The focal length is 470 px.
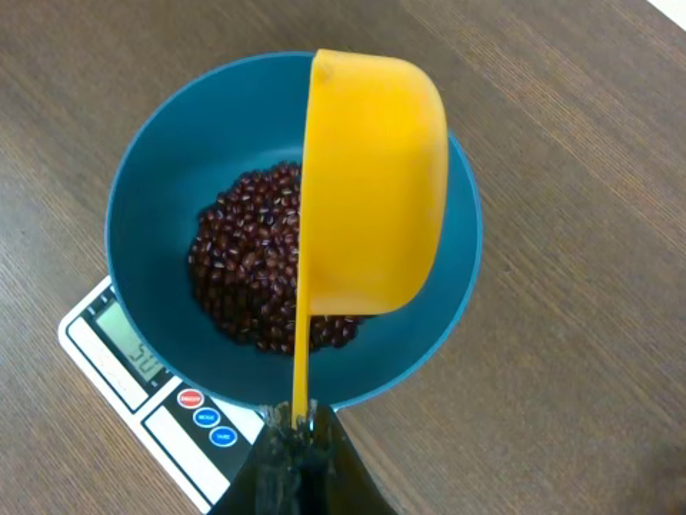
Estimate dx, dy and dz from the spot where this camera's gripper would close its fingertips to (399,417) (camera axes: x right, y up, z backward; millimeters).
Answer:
(42, -65, -197)

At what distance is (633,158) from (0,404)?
0.459m

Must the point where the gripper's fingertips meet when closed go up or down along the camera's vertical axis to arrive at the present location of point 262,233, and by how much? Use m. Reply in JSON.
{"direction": "up", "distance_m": 0.048}

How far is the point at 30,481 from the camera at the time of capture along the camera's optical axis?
0.263 m

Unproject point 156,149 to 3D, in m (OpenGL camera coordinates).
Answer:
(-0.091, 0.053, -0.220)

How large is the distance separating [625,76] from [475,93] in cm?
11.8

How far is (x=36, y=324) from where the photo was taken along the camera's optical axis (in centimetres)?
28.2

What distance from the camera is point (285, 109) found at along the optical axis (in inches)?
9.92

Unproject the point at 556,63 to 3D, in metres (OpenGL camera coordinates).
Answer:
(0.161, 0.147, -0.362)

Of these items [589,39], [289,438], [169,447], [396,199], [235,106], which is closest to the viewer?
[289,438]

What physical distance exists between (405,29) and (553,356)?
25.8 cm

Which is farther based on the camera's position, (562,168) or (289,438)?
(562,168)

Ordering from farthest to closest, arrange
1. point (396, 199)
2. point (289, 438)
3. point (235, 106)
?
point (235, 106), point (396, 199), point (289, 438)

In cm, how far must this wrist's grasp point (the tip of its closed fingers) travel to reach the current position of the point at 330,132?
6.1

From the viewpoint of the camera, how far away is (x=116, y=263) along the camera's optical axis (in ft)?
0.650

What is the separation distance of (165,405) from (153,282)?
86 mm

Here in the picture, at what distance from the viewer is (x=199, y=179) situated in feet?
0.844

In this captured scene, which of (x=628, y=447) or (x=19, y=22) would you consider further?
(x=19, y=22)

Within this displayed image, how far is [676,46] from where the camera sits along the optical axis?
0.375 meters

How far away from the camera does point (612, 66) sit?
365 mm

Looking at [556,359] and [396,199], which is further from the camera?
[556,359]

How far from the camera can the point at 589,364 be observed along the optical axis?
12.28 inches

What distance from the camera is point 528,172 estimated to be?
1.111 feet

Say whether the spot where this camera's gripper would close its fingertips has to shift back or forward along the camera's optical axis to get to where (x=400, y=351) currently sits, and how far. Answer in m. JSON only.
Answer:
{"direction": "forward", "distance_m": 0.126}

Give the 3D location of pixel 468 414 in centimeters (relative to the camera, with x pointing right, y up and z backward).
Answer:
(7.8, -9.8, -29.7)

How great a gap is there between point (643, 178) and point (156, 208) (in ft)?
1.092

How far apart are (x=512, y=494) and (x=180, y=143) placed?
28.1cm
